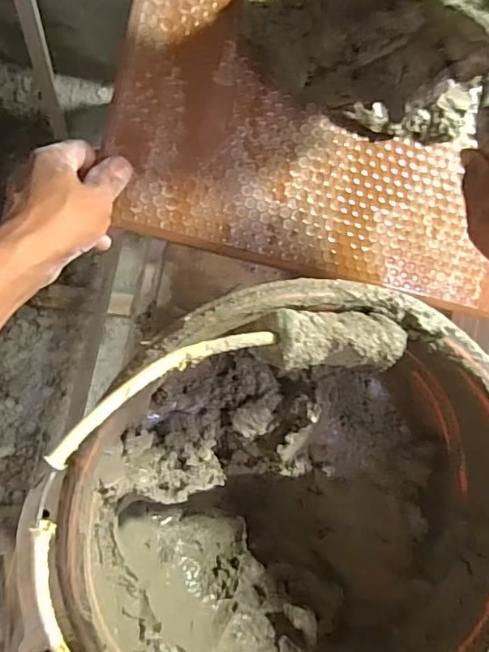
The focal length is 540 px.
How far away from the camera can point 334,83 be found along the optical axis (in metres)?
0.410

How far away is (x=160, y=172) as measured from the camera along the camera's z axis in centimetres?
43.6

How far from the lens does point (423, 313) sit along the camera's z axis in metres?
0.303

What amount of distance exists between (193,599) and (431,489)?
0.183m

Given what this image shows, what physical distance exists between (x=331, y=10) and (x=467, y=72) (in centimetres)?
10.1

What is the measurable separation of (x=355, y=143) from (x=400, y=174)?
50 millimetres

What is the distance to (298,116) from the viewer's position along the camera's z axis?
1.482ft

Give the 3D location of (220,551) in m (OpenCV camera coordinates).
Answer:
(-0.016, 0.159, 0.406)

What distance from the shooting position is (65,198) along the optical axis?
1.138ft

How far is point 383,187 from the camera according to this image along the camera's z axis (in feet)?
1.554

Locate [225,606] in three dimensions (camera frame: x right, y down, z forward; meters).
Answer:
(-0.012, 0.187, 0.385)

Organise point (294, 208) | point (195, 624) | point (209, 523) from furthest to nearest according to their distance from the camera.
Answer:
1. point (294, 208)
2. point (209, 523)
3. point (195, 624)

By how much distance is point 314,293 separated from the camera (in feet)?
0.953

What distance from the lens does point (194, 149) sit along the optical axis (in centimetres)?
43.9

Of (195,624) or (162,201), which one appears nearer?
(195,624)

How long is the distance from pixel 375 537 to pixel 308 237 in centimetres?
24.1

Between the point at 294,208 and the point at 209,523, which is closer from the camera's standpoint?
the point at 209,523

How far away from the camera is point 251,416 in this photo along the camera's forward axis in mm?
351

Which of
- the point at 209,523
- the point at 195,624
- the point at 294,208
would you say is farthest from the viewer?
the point at 294,208

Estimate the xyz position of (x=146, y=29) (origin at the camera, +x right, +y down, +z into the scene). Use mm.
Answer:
(-77, -238, 414)

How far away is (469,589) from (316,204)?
1.002ft

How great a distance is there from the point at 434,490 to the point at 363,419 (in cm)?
7.4
